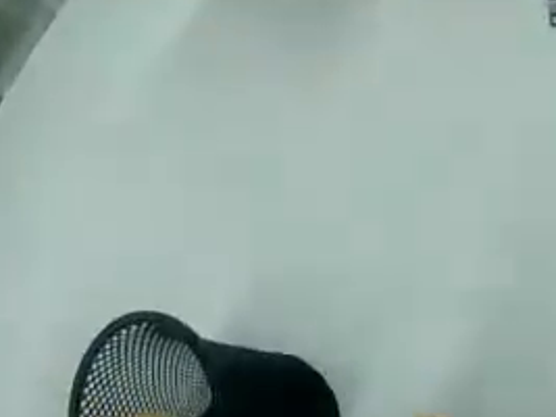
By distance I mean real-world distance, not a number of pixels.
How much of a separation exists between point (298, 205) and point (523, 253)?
13.2cm

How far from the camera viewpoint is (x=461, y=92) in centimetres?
23.3

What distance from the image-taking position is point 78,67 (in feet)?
1.844

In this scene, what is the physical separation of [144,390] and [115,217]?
213mm

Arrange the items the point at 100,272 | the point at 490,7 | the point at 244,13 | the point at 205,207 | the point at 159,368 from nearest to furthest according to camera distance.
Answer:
the point at 159,368 → the point at 490,7 → the point at 205,207 → the point at 100,272 → the point at 244,13

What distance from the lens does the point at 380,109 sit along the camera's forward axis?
0.258 m

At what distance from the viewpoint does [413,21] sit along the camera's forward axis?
27.1cm

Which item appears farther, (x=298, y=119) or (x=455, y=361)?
(x=298, y=119)

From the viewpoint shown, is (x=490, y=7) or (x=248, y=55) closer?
(x=490, y=7)

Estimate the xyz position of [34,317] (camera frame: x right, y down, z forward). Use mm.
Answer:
(-244, 107, 381)

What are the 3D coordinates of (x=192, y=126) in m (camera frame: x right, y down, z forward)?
(-0.070, -0.067, 0.350)

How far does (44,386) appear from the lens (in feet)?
1.100

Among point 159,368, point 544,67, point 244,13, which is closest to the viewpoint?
point 159,368

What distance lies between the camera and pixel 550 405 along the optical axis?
5.90 inches

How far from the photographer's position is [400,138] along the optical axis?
0.797 feet

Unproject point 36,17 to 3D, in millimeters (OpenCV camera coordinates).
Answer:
(-1073, -844, 1602)

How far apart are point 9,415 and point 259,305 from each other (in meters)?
0.325

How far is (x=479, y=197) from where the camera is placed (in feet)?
0.673

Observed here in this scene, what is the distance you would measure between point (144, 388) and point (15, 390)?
29.7 centimetres

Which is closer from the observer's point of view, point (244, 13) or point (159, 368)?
point (159, 368)

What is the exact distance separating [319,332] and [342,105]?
0.466 feet

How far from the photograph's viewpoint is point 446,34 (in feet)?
0.829

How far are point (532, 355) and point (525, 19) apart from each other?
19.8cm
